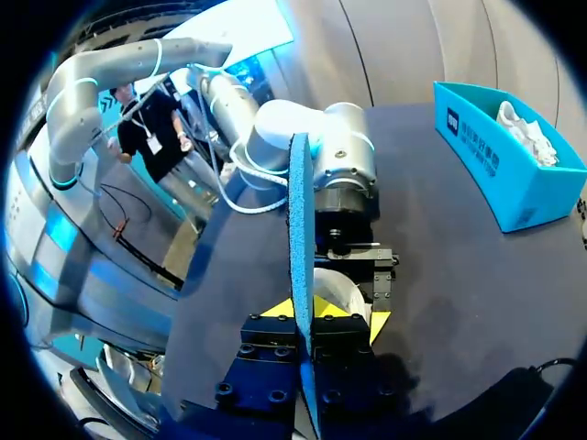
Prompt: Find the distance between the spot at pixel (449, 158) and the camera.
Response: 32.7 cm

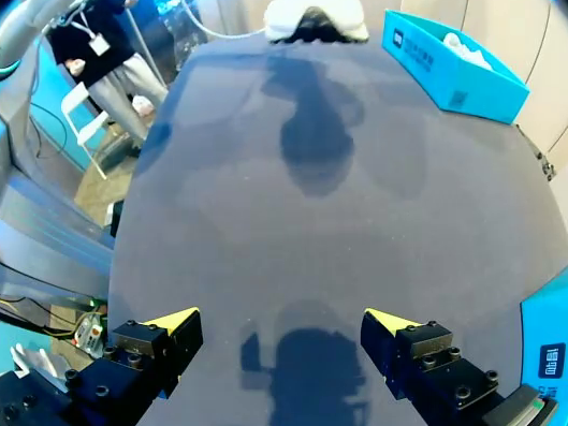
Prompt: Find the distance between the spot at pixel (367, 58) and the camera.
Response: 48.3 cm

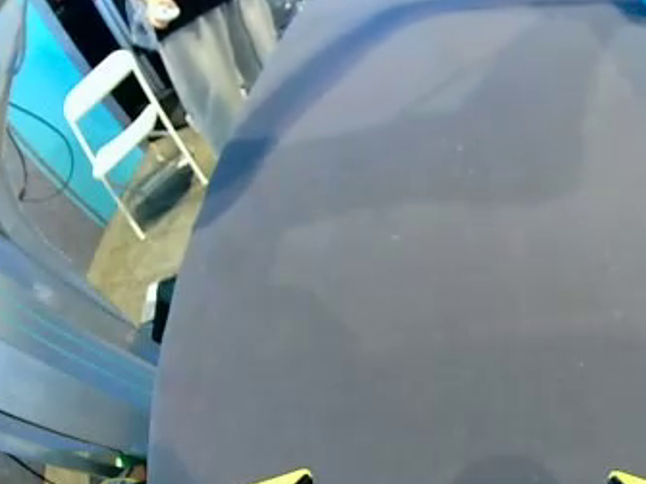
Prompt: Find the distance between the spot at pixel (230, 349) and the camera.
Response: 33.3 cm

